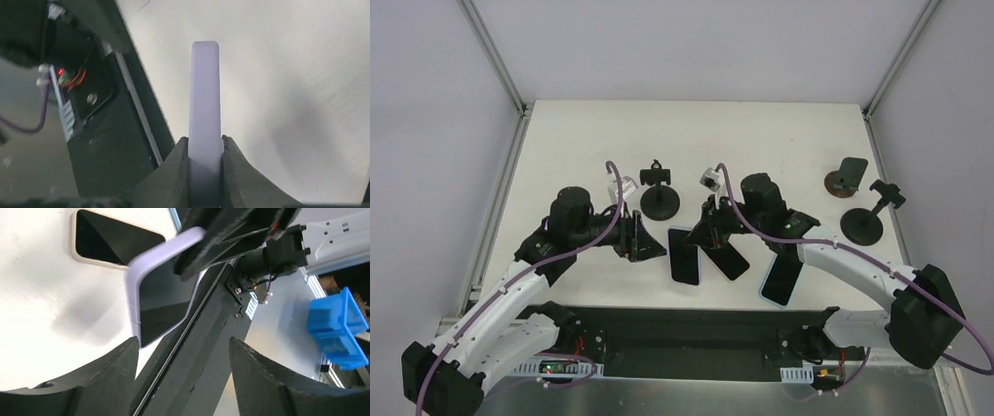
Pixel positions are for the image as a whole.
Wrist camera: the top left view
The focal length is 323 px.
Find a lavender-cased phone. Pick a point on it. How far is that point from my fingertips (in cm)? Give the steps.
Where the fingertips would meet: at (207, 144), depth ≈ 14.9 cm
Lavender-cased phone: at (205, 81), depth ≈ 12.9 cm
Forward = object depth - fingertip depth = 12.9 - 14.9 = -2.0 cm
Right of the fingertips ≈ -0.1 cm
Down from the fingertips ≈ -2.8 cm
Total distance = sqrt(forward^2 + right^2 + down^2) = sqrt((-2.0)^2 + (-0.1)^2 + (-2.8)^2) = 3.4 cm
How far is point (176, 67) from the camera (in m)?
0.378
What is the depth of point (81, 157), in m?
0.433
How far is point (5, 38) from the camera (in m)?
0.338
